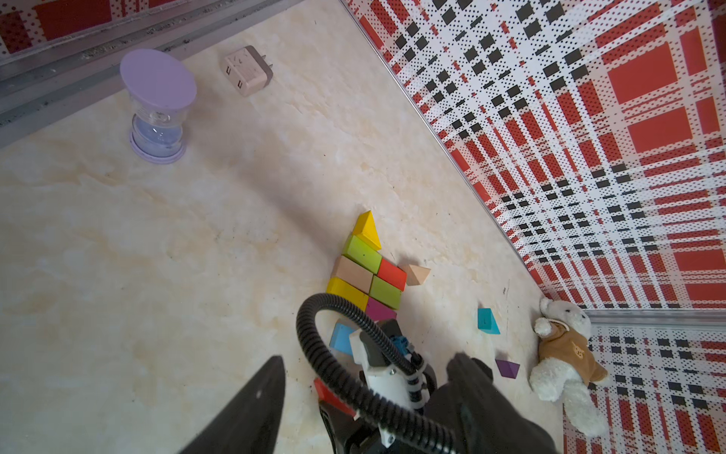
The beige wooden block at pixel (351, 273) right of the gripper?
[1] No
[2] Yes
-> 1
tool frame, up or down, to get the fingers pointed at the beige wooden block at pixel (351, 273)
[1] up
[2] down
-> 2
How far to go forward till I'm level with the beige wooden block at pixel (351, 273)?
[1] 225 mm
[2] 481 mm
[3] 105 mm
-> 1
